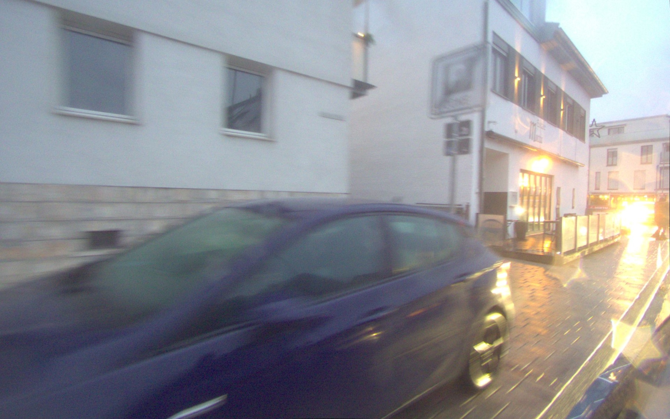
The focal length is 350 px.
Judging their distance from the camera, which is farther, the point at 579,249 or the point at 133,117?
the point at 579,249

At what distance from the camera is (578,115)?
57.3 ft

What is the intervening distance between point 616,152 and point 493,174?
49.5 meters

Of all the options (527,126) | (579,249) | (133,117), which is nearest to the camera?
(133,117)

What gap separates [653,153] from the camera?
4465 centimetres

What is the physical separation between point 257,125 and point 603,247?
11.8 m

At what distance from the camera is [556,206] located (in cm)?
1523

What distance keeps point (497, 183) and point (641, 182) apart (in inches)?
1919

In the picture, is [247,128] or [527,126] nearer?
[247,128]

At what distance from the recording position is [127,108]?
452 cm

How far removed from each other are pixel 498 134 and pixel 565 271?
4.48 meters

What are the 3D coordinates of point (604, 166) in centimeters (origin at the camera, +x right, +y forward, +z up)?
(3873, 4887, 527)

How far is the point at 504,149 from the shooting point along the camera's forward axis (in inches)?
439

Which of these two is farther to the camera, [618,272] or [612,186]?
[612,186]

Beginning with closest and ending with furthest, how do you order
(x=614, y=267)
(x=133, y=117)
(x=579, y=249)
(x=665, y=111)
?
1. (x=133, y=117)
2. (x=614, y=267)
3. (x=579, y=249)
4. (x=665, y=111)

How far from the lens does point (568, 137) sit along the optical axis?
16185mm

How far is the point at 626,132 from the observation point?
46857 mm

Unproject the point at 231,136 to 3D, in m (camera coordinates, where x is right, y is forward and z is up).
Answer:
(-1.50, 5.24, 1.01)

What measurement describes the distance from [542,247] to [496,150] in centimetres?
354

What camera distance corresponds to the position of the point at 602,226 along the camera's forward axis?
1075cm

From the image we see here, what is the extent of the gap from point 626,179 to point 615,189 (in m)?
1.70

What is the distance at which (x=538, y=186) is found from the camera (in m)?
13.6

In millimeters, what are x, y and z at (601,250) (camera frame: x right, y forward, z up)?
(8225, 10531, -1312)
